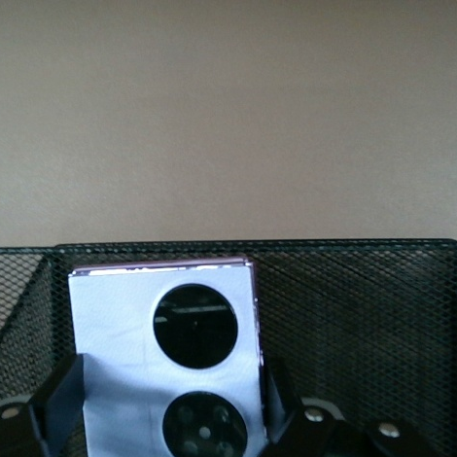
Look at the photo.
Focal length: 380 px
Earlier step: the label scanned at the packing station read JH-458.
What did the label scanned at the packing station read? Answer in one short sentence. The label read JH-458.
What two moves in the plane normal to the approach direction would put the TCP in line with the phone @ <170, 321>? Move 0.1 cm left and 2.8 cm up.
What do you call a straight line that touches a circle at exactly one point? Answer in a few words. A tangent line
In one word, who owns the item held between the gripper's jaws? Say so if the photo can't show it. Unknown
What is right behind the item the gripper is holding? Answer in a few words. A black mesh surface
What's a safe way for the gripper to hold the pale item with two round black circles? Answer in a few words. Gently, by its side edges
